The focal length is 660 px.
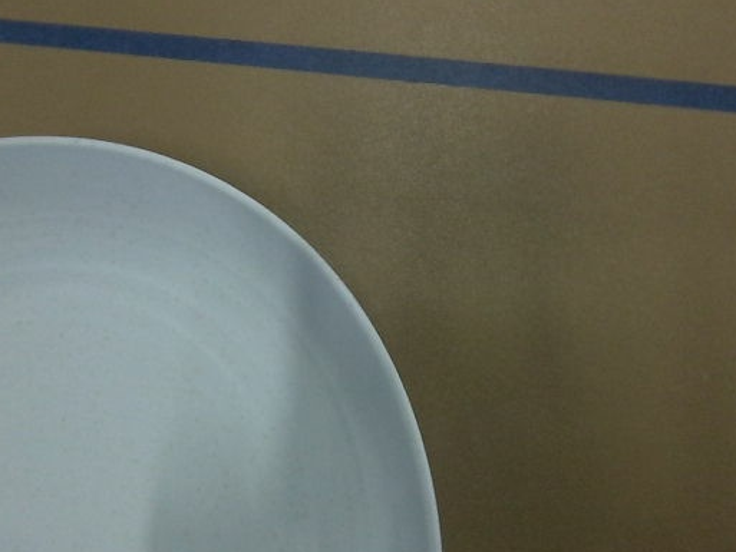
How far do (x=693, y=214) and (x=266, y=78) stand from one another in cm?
14.4

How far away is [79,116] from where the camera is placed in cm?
22.2

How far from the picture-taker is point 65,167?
7.36 inches

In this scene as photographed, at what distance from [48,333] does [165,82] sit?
0.09 meters

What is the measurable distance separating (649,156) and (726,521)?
0.358ft

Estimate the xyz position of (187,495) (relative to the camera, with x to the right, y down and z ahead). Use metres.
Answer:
(-0.050, 0.061, 0.180)

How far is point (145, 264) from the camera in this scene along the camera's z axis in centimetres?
19.4

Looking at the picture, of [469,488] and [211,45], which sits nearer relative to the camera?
[469,488]

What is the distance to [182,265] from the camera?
192 mm

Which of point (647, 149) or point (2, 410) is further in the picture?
point (647, 149)

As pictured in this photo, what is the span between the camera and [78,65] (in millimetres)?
228

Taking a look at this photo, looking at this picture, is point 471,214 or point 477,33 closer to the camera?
point 471,214

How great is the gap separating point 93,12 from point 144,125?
52mm

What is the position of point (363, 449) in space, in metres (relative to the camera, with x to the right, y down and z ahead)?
(-0.001, 0.045, 0.172)

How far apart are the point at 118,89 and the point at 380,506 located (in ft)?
0.53

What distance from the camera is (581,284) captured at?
0.20 meters

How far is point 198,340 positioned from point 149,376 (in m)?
0.02

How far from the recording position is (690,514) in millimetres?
182

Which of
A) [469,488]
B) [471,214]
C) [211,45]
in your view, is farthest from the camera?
[211,45]

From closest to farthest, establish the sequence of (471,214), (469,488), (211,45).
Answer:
(469,488), (471,214), (211,45)

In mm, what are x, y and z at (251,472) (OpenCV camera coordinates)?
(-32, 54, 181)

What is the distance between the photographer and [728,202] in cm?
21.0

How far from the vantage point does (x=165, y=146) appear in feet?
0.72
